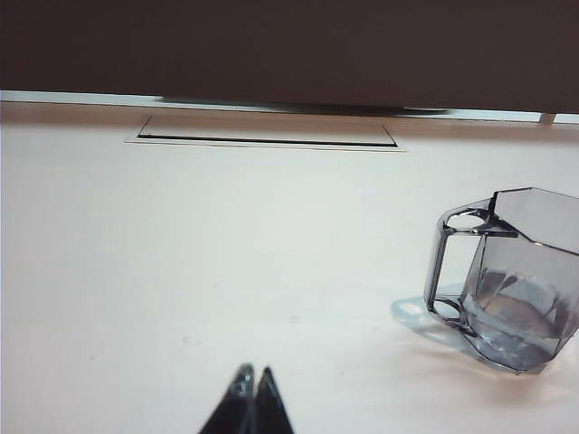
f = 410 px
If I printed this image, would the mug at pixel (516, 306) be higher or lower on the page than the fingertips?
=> higher
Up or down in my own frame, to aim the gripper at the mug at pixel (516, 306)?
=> down
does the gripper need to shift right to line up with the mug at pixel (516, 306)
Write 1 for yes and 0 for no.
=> 1
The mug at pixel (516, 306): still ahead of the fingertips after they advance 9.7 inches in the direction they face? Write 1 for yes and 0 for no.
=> 0
